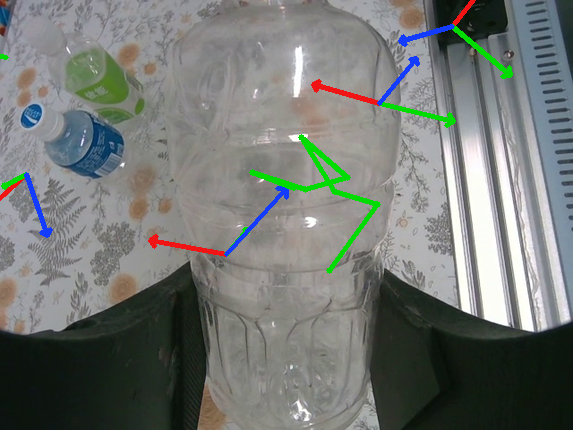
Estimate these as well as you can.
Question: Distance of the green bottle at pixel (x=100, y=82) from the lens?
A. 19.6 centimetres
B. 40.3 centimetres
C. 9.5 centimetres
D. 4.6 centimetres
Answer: B

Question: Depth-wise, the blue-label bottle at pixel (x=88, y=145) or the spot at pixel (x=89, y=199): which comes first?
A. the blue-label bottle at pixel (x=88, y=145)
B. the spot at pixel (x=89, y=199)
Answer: A

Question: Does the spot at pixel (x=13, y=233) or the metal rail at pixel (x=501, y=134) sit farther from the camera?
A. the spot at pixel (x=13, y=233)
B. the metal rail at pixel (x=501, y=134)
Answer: A

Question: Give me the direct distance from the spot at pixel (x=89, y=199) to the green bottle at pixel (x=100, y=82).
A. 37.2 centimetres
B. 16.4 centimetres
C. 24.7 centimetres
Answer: B

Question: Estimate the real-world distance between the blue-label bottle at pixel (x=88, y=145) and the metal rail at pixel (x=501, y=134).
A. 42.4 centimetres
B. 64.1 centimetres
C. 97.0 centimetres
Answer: A

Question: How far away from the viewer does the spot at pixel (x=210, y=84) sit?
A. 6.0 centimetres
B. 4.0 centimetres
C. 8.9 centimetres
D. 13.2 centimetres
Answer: C

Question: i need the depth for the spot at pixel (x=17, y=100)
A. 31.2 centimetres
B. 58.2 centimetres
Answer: B

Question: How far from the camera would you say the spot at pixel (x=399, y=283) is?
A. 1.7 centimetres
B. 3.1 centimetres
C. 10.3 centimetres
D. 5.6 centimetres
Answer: C

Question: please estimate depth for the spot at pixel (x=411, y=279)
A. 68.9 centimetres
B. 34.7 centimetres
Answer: B

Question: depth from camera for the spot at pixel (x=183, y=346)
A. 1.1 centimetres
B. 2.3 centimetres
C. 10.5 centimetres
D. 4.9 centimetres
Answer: C

